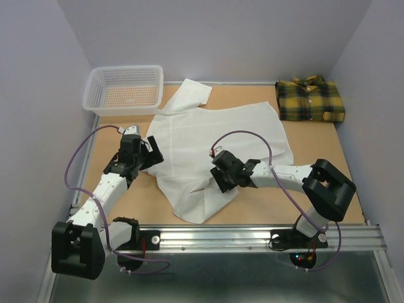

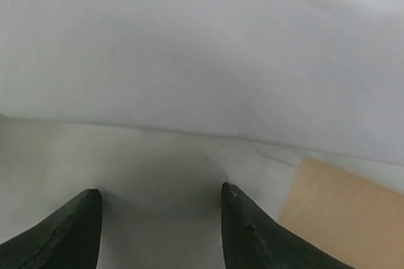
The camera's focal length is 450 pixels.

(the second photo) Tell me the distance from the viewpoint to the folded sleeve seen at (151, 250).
6.2 inches.
